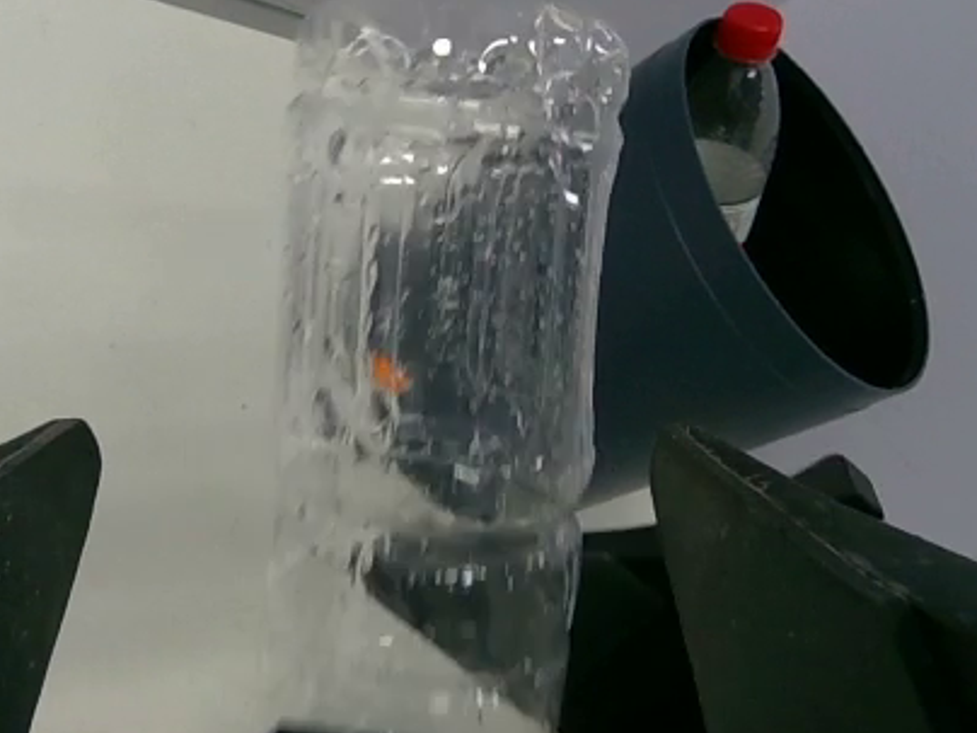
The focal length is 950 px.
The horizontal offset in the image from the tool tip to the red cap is 7.1 inches to the right.
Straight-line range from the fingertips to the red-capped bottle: 17.0 inches.
